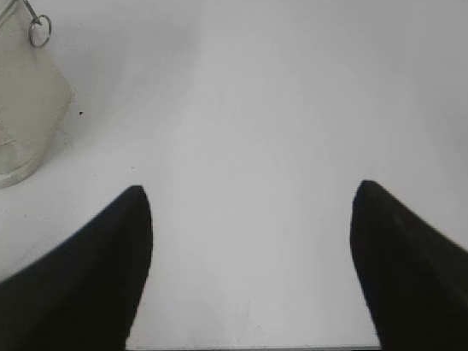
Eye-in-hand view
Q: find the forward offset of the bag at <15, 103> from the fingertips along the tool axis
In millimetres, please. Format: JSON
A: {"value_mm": 218}
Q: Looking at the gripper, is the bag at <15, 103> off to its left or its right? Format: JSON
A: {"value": "left"}
